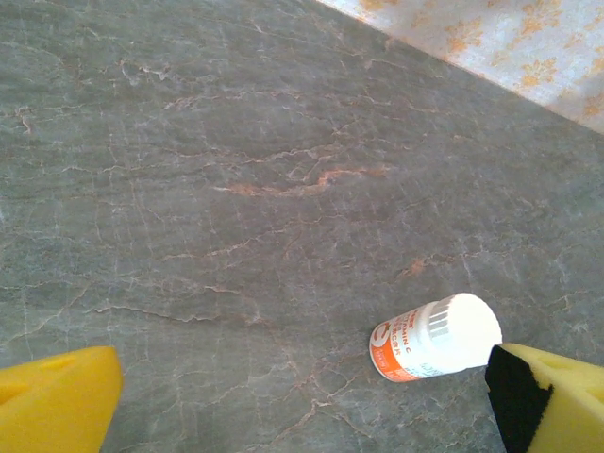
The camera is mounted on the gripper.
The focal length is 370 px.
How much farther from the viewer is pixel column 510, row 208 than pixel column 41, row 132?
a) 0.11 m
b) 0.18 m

b

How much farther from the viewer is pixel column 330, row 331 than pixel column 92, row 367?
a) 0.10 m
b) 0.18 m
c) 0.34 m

b

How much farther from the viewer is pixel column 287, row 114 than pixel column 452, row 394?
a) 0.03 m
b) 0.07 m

b

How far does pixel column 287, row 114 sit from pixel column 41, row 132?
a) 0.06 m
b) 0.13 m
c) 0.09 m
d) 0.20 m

d

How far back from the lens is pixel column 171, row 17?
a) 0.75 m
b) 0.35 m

b

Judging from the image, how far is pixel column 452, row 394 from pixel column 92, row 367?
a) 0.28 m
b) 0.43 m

a

